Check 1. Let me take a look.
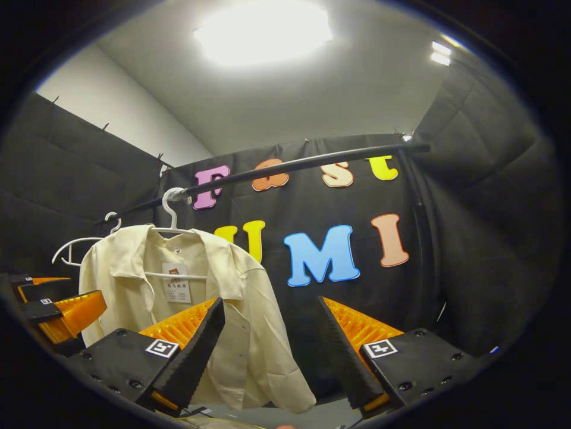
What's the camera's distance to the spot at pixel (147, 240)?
28.9 cm
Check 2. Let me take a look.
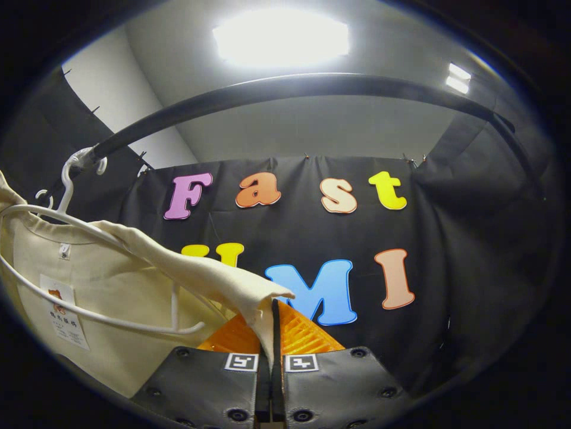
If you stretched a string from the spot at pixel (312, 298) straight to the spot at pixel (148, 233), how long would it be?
88.6 cm
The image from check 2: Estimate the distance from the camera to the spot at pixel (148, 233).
82.7 cm
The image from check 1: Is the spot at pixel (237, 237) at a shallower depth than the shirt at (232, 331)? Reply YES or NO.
NO
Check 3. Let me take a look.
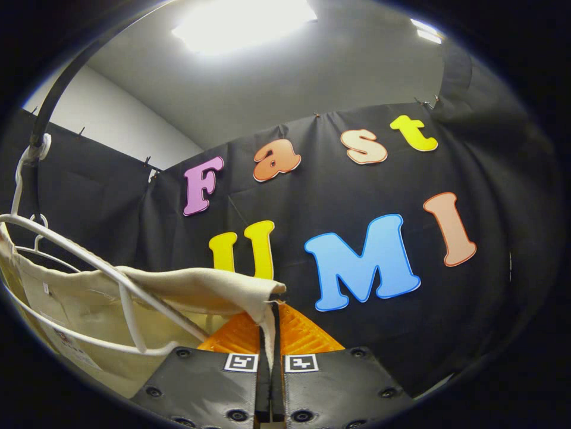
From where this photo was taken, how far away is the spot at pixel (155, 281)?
11.5 cm
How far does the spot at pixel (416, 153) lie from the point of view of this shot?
61.1 cm
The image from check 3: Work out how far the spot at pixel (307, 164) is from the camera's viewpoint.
76.7 cm
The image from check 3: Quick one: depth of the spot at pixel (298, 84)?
163.9 cm
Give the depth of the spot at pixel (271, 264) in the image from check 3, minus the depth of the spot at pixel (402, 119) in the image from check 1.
-145.2 cm
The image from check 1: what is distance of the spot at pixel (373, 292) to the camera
75.5 cm
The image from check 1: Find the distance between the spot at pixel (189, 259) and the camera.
33.1 cm
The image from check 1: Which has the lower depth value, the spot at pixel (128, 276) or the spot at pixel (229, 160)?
The spot at pixel (128, 276)
